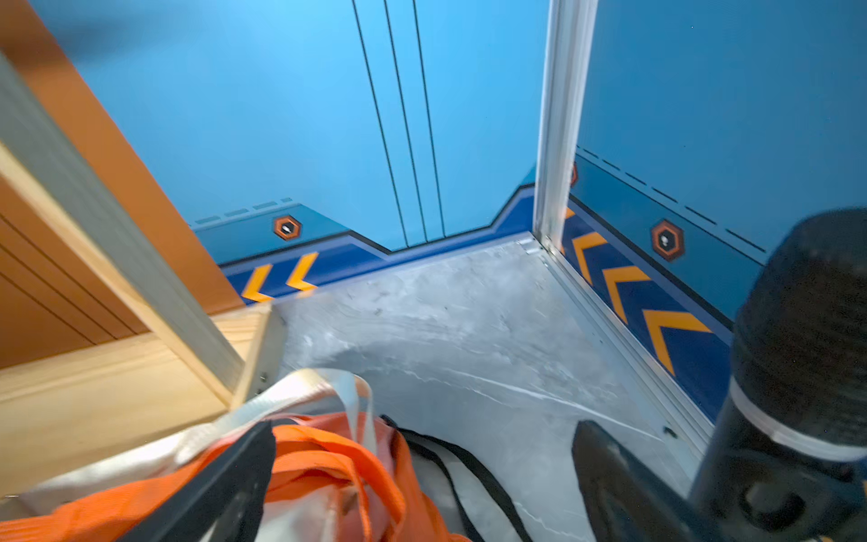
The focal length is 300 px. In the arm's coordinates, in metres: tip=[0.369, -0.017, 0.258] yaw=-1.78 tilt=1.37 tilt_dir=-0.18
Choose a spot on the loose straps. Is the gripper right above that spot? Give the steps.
Loose straps: pixel (305, 382)
Where the gripper would land: below the image
Offset right in the image ≈ -0.153 m
Offset up in the image ≈ 0.131 m
Image right, in the arm's axes = (cos(yaw), sin(yaw)) = (cos(-1.78), sin(-1.78)) = (-0.208, -0.978)
Image up, in the arm's axes = (-sin(yaw), cos(yaw)) = (0.978, -0.208)
Move = offset right × image right + offset up × image up = -0.153 × (-0.208, -0.978) + 0.131 × (0.978, -0.208) = (0.160, 0.122) m
Goal = tip + move = (0.369, -0.017) + (0.160, 0.122) = (0.529, 0.105) m
Distance to move = √(0.160² + 0.122²) = 0.201 m
Lined up (within 0.02 m)? 0.201 ≥ 0.02, so no
